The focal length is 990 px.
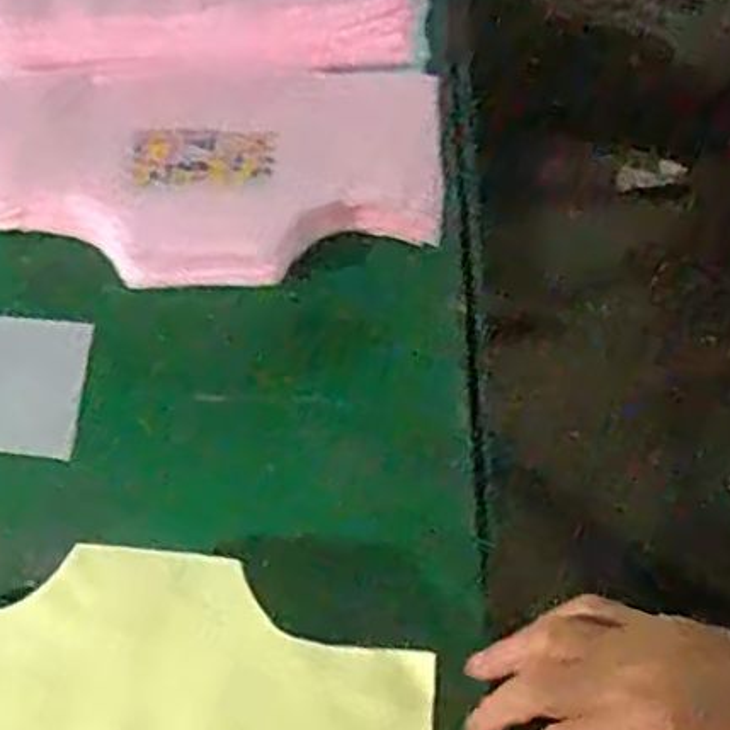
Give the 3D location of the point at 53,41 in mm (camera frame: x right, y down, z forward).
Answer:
(-234, -240, 748)

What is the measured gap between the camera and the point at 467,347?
749 millimetres

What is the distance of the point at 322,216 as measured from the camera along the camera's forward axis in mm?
710

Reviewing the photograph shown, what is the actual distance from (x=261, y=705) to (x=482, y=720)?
11.2cm

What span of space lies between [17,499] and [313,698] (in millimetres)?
252

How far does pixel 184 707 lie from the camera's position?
469 millimetres

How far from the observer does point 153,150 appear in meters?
0.707

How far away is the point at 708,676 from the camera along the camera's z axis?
45.3 cm

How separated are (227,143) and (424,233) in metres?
0.155

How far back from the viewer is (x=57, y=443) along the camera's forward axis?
2.062ft

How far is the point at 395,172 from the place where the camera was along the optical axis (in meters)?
0.756

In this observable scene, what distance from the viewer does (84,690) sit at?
47.0cm

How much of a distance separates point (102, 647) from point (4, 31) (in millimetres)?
490

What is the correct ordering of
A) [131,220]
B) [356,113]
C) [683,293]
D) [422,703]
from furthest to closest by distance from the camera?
[683,293]
[356,113]
[131,220]
[422,703]

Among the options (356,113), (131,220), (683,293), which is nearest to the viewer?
(131,220)

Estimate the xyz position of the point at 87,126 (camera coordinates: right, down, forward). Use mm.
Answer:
(-203, -172, 724)

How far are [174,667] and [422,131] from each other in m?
0.469

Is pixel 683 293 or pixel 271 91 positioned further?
pixel 683 293

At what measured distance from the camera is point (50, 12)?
0.754m

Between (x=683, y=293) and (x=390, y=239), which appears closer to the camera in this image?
(x=390, y=239)

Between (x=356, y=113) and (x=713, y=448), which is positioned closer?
(x=356, y=113)

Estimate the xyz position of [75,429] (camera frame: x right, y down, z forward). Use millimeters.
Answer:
(-191, 43, 635)

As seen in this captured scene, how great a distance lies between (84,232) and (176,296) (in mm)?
81
